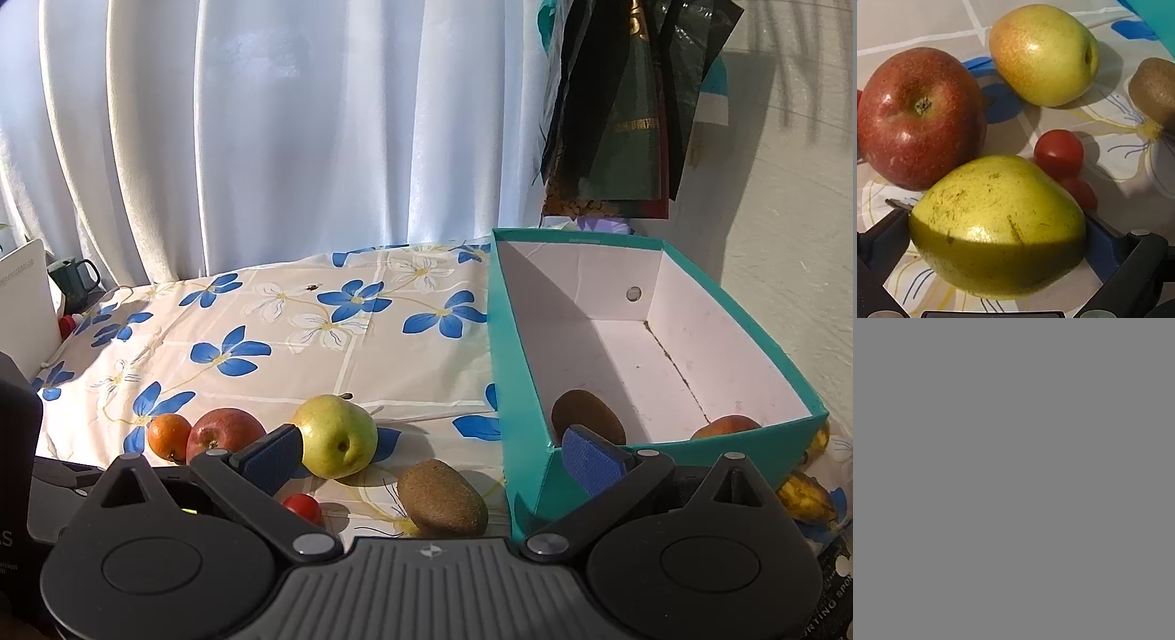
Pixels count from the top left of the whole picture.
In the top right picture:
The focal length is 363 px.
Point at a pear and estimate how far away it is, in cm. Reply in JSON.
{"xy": [997, 226], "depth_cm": 11.3}
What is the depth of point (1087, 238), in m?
0.122
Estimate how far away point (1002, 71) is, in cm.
20.3
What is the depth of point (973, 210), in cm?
11.7
